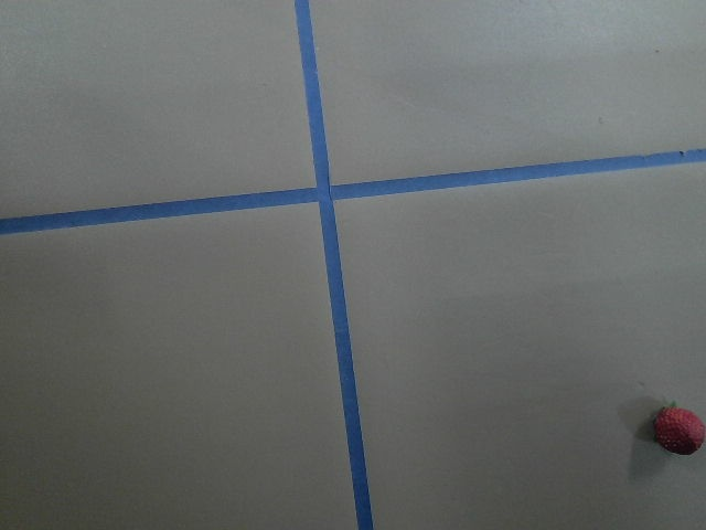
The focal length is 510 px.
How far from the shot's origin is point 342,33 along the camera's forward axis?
0.354 meters

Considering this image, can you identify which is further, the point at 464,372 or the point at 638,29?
the point at 638,29

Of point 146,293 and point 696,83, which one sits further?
point 696,83

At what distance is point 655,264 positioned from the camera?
1.200ft

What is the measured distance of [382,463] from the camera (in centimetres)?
33.8

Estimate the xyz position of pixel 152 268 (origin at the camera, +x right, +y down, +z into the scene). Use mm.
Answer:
(-130, 1, 332)

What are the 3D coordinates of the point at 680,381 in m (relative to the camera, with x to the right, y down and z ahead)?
(0.231, 0.080, 0.362)

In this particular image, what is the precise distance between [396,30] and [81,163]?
230 mm

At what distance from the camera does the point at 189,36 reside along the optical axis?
0.344 meters

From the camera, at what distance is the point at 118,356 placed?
1.071ft

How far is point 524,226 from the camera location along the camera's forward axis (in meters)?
0.358

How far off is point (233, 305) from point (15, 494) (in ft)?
0.575

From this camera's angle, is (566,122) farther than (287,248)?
Yes

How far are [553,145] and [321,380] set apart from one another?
230mm

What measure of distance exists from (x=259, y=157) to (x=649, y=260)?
28.3cm

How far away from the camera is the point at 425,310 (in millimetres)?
347

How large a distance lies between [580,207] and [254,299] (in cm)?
23.6

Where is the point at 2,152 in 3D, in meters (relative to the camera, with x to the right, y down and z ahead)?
(-0.225, -0.074, 0.328)

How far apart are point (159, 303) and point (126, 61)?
16.2 cm

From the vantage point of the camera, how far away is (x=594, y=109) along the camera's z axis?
0.369 meters

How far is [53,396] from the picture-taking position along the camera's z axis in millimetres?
321
